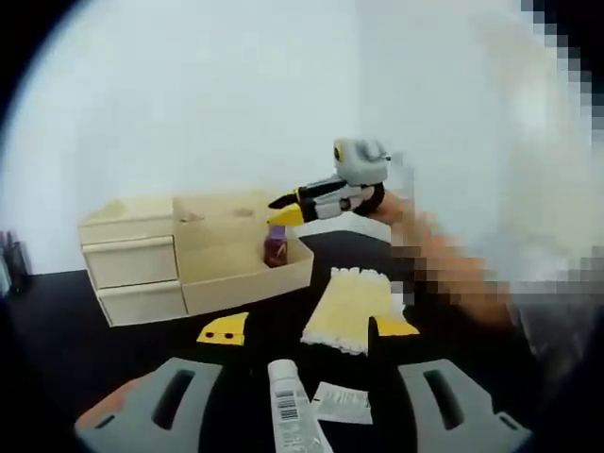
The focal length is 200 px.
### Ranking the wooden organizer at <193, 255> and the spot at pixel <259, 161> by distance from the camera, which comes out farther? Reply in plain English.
That's the spot at pixel <259, 161>.

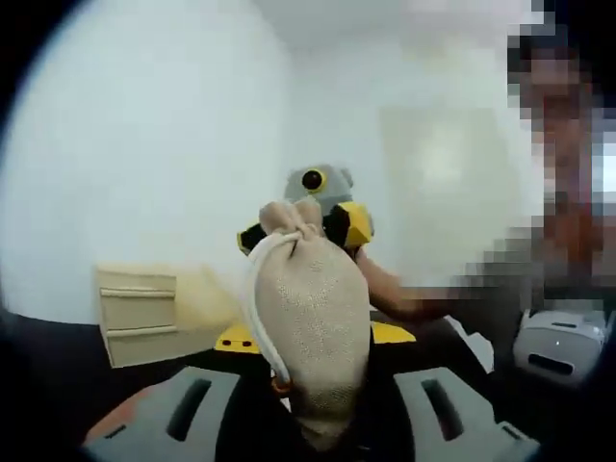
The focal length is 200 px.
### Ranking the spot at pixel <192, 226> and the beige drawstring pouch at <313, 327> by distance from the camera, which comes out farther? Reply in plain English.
That's the spot at pixel <192, 226>.

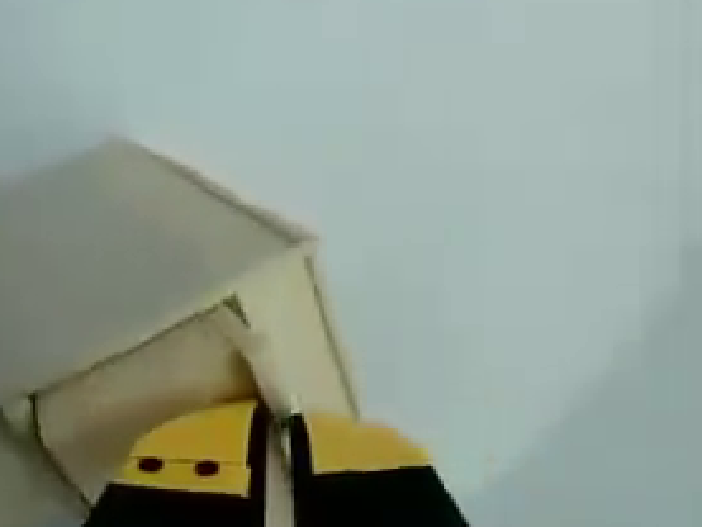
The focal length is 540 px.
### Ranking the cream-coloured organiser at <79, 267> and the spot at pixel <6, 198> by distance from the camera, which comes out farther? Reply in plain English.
That's the spot at pixel <6, 198>.

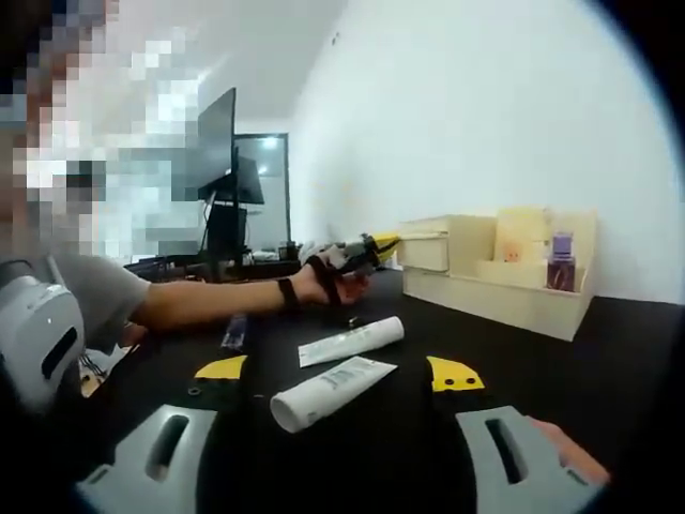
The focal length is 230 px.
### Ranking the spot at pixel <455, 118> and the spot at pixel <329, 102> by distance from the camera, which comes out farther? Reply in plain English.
That's the spot at pixel <329, 102>.

